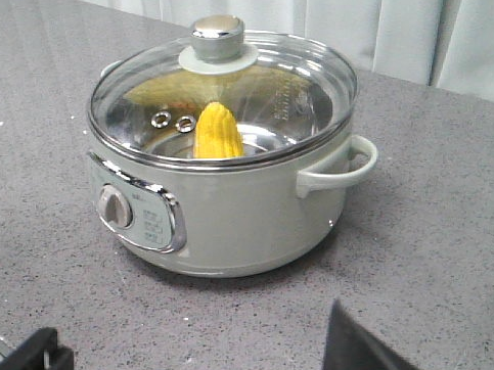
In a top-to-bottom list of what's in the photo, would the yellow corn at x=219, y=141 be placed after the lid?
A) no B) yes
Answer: B
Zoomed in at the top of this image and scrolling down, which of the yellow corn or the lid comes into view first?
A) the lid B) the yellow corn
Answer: A
